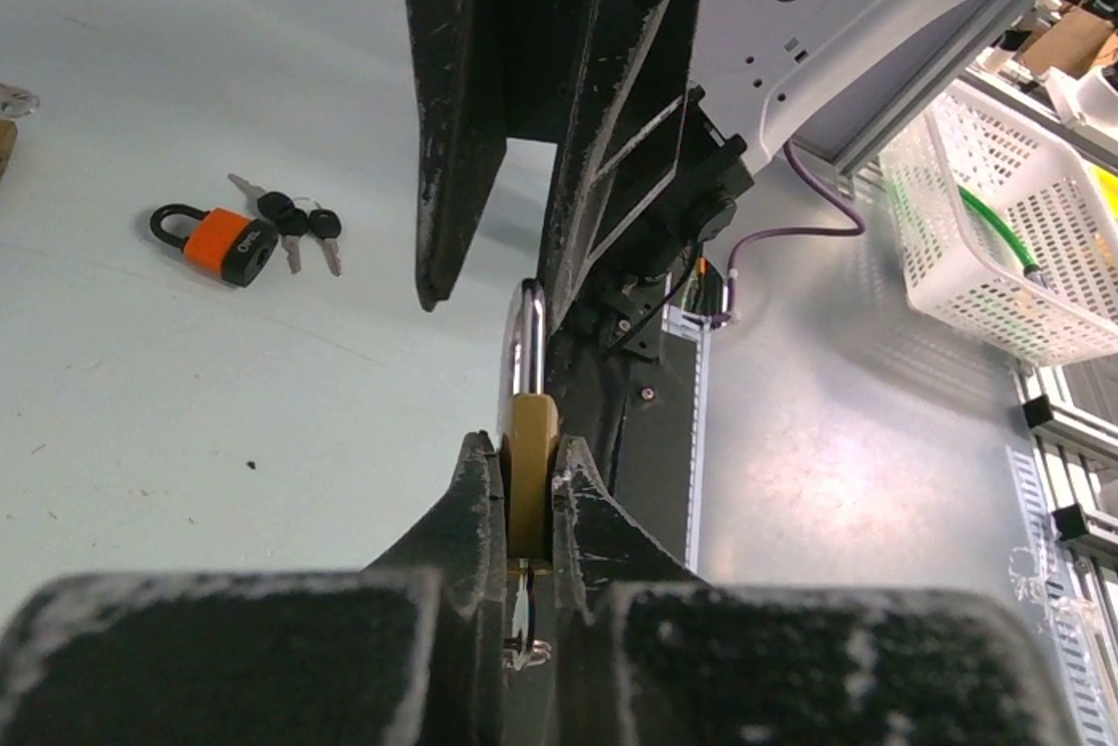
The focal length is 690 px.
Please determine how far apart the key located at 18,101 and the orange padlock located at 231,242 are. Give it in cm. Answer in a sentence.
Measured in 3D, the distance from the key located at 18,101 to the orange padlock located at 231,242 is 17.7 centimeters.
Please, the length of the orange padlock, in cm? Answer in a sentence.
The object referred to as the orange padlock is roughly 7.6 centimeters long.
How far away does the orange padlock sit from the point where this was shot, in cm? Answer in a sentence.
Looking through the camera, the orange padlock is about 43.1 centimeters away.
